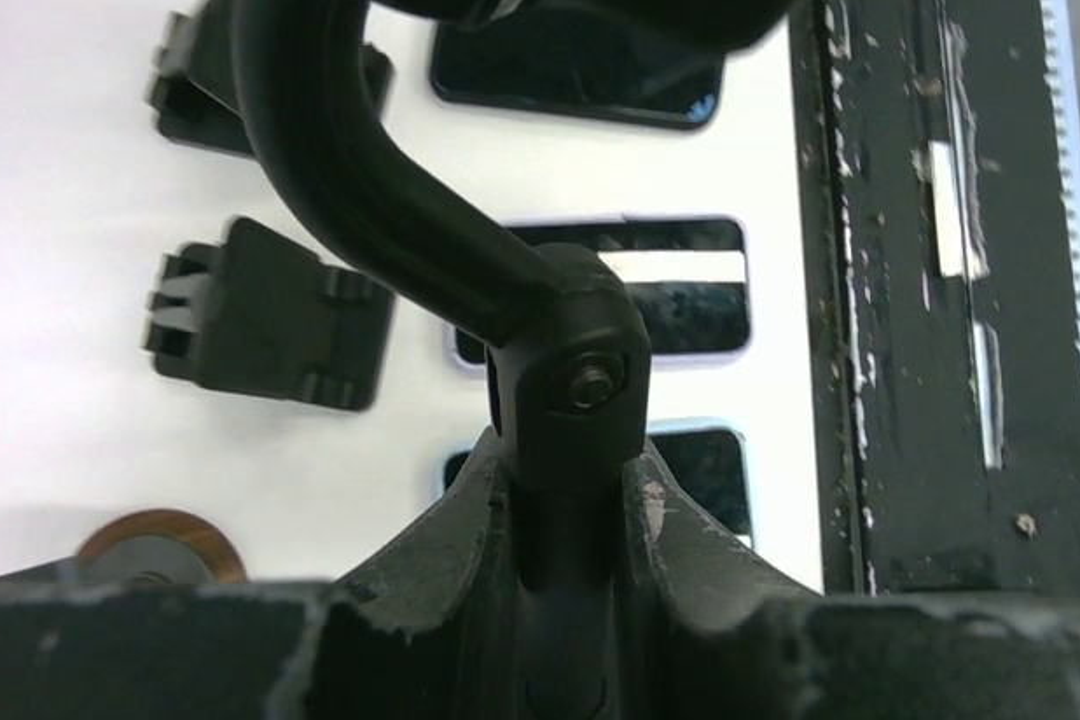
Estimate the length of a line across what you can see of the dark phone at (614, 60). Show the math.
Real size ~ 14.9 cm
Endpoints: (435, 40), (720, 73)
Apparent size = sqrt((720 - 435)**2 + (73 - 40)**2) = 287 px
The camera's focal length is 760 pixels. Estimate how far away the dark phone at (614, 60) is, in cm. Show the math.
Depth = focal length * real size / apparent size = 760 * 14.9 / 287 = 39.5 cm
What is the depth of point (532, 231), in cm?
38.4
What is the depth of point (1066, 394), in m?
0.37
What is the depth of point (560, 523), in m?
0.10
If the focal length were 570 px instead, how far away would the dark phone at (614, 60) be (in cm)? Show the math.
Depth = focal length * real size / apparent size = 570 * 14.9 / 287 = 29.6 cm
